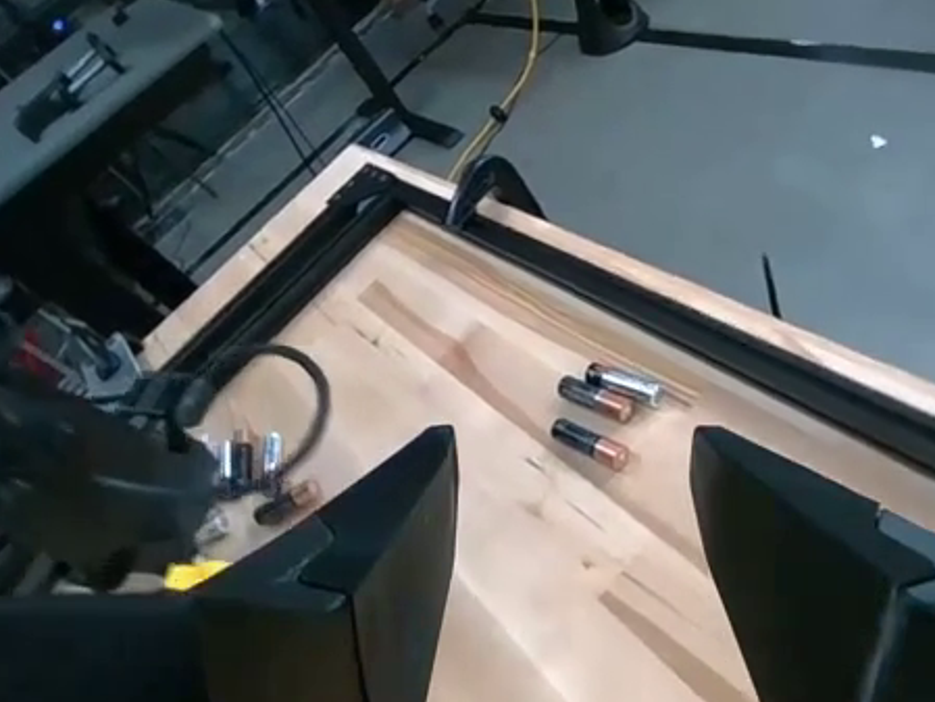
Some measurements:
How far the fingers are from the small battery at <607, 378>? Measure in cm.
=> Distance is 29.9 cm.
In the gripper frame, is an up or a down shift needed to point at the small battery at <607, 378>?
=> It's down in the gripper's frame.
